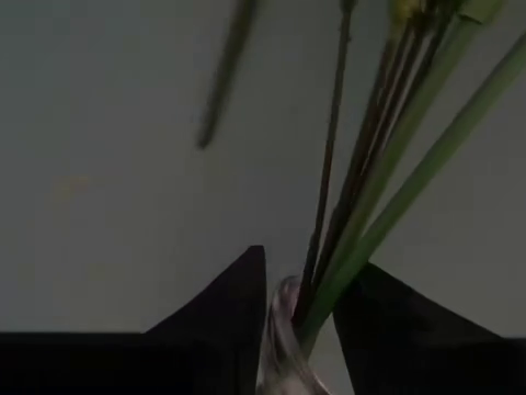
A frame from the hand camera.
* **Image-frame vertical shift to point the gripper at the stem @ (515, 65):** up
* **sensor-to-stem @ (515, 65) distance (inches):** 4
